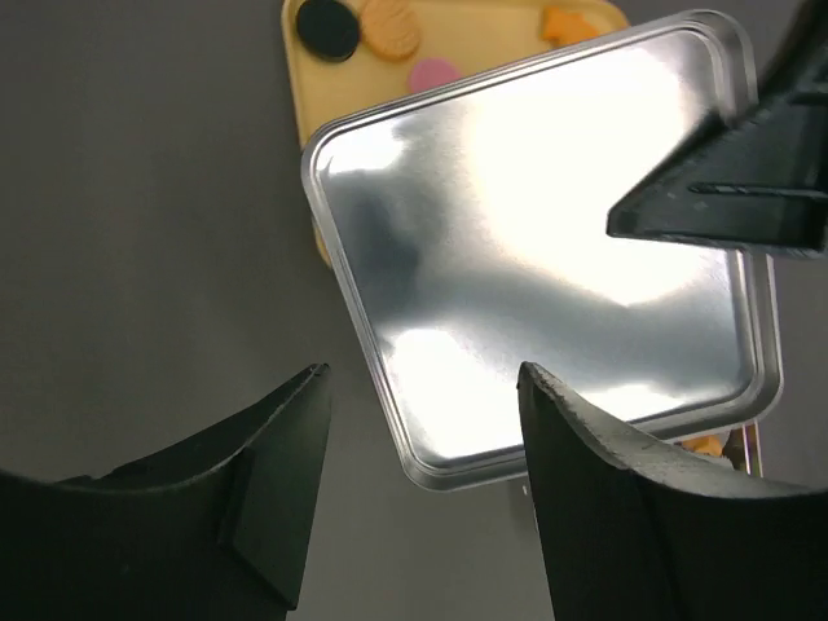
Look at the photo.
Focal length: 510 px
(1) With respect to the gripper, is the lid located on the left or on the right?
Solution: Right.
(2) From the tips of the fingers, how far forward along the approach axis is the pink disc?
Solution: Approx. 29.9 cm.
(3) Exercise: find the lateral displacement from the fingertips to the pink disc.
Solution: Right 0.5 cm.
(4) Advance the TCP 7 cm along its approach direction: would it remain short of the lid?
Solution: Yes.
